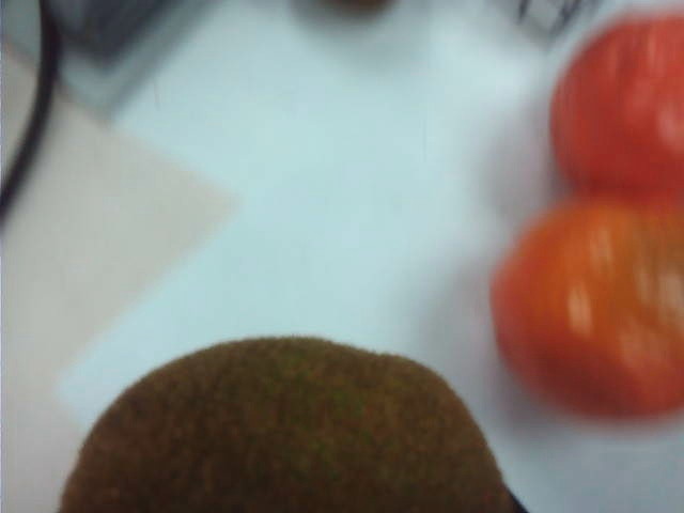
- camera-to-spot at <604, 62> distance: 18.3 cm
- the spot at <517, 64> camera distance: 24.9 cm
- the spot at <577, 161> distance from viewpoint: 18.8 cm
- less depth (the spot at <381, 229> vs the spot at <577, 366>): The spot at <577, 366>
